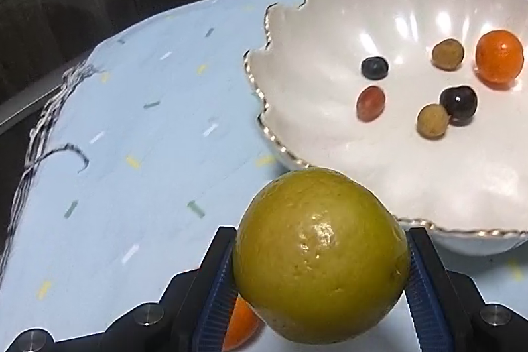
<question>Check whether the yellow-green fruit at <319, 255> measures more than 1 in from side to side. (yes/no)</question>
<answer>yes</answer>
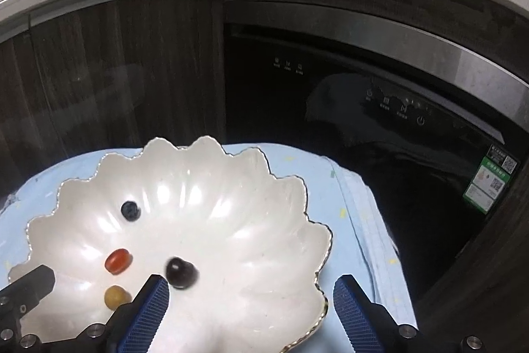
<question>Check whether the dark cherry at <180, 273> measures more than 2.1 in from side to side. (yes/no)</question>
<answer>no</answer>
